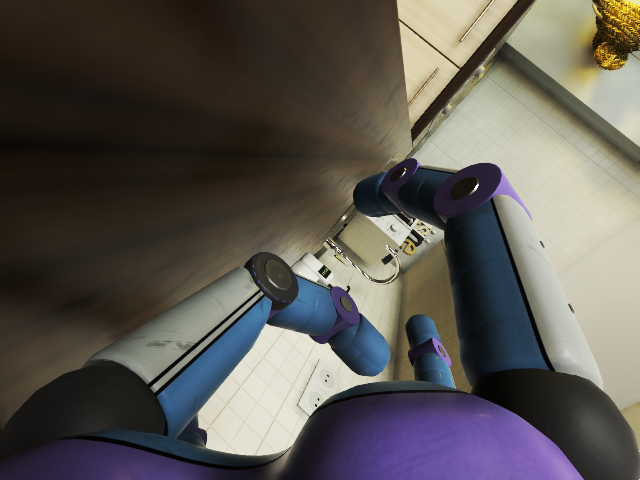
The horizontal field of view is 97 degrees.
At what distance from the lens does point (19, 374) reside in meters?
0.107

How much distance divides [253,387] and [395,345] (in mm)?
690

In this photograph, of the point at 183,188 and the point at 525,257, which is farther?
the point at 183,188

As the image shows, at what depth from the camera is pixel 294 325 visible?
4.29 inches

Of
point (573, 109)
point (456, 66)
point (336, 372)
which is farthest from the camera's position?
point (573, 109)

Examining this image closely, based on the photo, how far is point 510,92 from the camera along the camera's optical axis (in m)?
1.455

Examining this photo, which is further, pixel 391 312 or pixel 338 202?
pixel 391 312

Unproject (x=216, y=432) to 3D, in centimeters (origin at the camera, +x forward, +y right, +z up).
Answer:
(51.7, -19.0, -35.3)

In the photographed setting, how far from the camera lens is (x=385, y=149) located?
54.3cm

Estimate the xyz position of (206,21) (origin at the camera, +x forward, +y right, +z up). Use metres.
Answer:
(0.066, -0.027, 0.051)

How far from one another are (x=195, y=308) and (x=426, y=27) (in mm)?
1298

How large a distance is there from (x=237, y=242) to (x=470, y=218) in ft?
0.548

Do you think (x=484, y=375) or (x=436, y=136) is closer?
(x=484, y=375)

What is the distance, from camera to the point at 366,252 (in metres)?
1.469

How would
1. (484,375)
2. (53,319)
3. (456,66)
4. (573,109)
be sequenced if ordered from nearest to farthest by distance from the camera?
(484,375)
(53,319)
(456,66)
(573,109)

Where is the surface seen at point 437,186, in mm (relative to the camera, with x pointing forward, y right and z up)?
(98, 41, 19)

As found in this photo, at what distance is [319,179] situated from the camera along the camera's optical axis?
276mm

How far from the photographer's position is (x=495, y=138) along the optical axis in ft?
5.002

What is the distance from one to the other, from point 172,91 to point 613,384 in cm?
252.6

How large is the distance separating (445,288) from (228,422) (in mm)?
933

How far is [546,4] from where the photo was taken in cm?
123.2

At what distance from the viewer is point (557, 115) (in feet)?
4.660

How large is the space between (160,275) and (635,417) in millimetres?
2565
